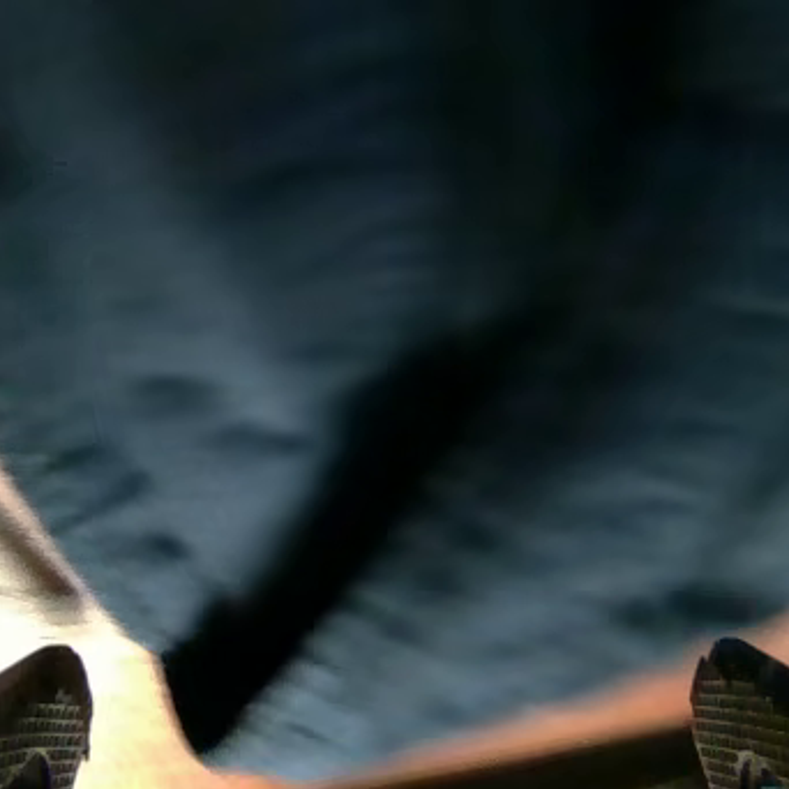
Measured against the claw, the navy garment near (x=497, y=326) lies right.
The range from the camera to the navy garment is 8 centimetres.
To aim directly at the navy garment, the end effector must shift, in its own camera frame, up.
